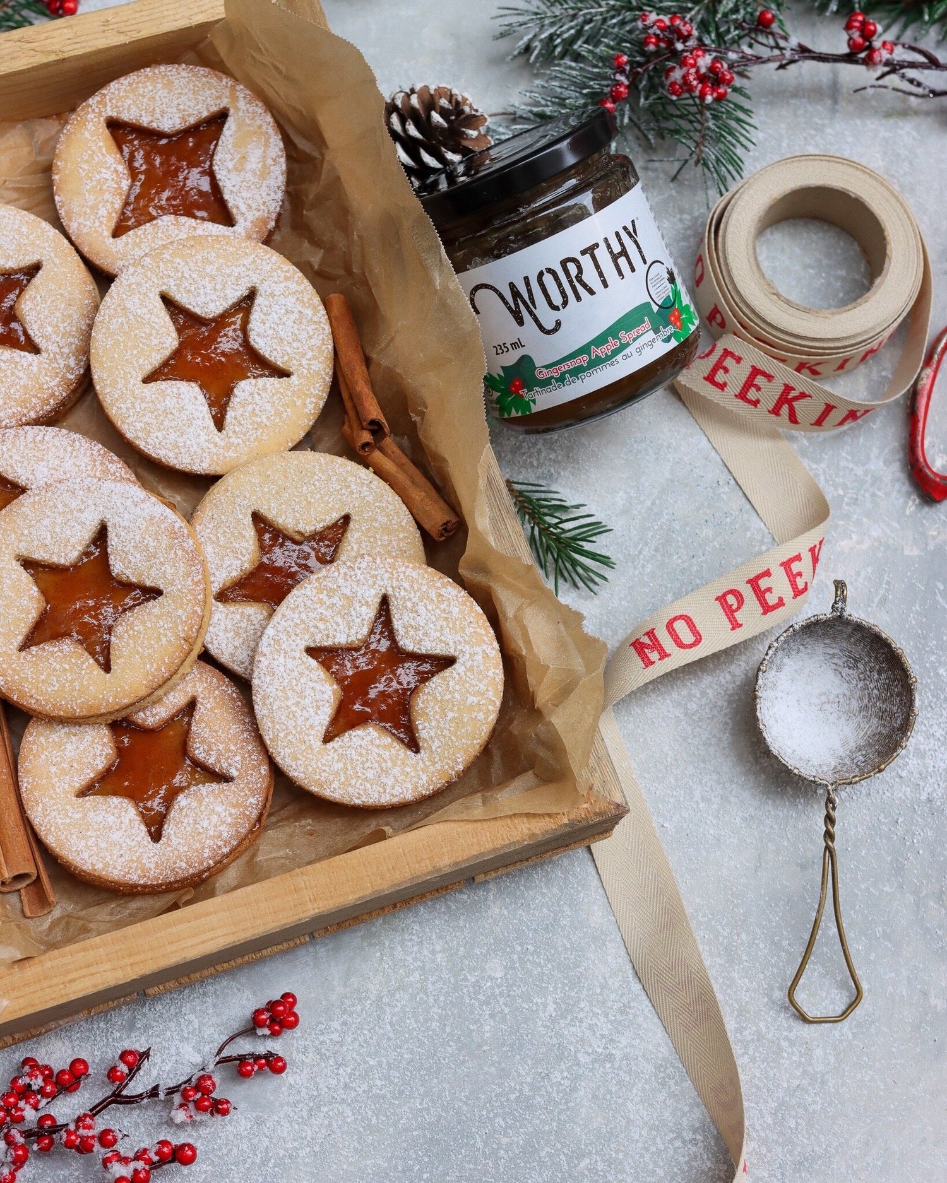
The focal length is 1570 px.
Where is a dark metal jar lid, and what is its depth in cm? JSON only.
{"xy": [518, 163], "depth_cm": 47.0}
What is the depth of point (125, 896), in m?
0.480
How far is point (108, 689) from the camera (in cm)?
46.4
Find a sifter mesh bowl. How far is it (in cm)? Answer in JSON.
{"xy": [834, 700], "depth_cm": 53.4}
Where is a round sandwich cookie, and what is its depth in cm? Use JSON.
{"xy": [149, 787], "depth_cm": 47.8}
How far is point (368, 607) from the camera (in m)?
0.477
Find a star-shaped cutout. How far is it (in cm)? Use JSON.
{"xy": [378, 681], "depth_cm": 48.1}
